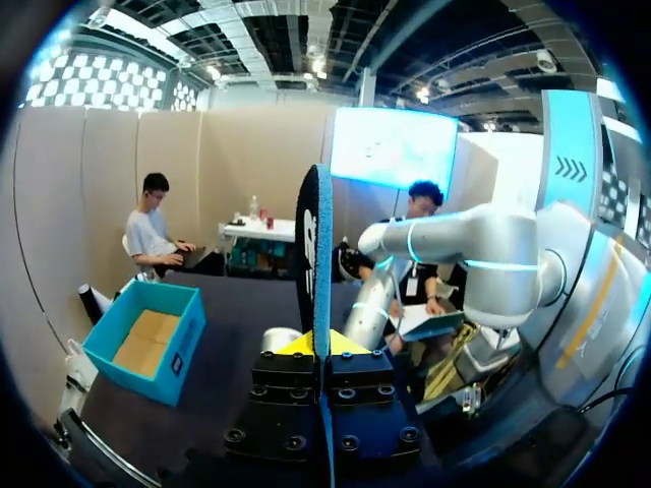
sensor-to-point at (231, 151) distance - 207.5 centimeters
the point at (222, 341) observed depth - 60.5 centimeters
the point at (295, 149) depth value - 202.9 centimeters
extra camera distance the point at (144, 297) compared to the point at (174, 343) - 17.9 centimeters
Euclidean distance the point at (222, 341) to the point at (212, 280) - 38.8 centimeters
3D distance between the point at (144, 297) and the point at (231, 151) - 198.3 centimeters
